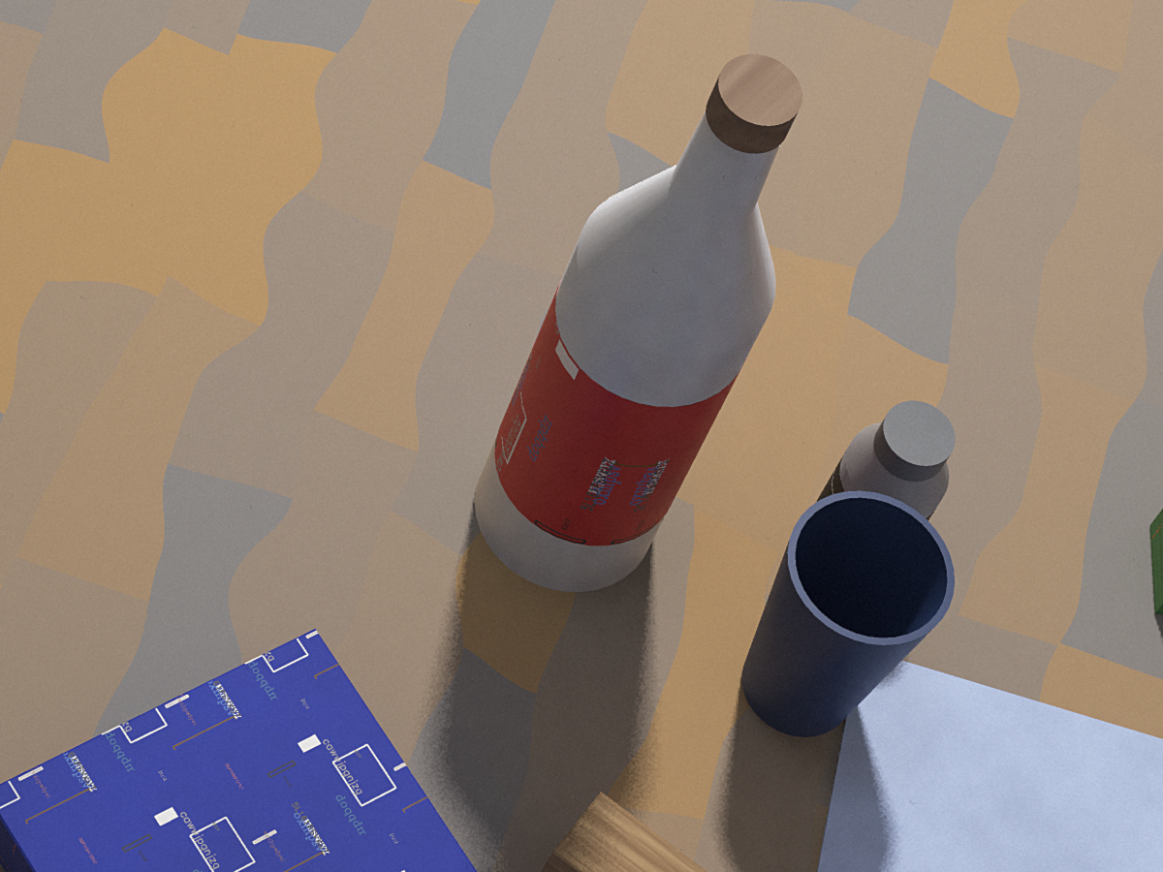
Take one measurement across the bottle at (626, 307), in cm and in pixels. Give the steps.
Actual size ≈ 7.4 cm
Opposite edges: (563, 275), (742, 365)
Size in the image = √((742 - 563)² + (365 - 275)²) = 200 px
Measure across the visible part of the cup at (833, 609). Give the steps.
Actual size ≈ 6.2 cm
Opposite edges: (782, 559), (893, 668)
Size in the image = √((893 - 782)² + (668 - 559)²) = 156 px
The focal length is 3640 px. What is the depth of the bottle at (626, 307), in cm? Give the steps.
Depth = focal length × actual size / size in the image = 3640 × 7.4 / 200 = 134.7 cm
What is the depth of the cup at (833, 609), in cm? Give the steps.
Depth = focal length × actual size / size in the image = 3640 × 6.2 / 156 = 144.7 cm
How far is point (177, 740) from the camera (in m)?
1.373
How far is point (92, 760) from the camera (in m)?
1.361
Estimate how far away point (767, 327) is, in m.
1.570
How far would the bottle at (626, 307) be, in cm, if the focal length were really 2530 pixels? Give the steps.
Depth = focal length × actual size / size in the image = 2530 × 7.4 / 200 = 93.6 cm
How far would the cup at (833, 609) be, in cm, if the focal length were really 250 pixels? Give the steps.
Depth = focal length × actual size / size in the image = 250 × 6.2 / 156 = 9.9 cm
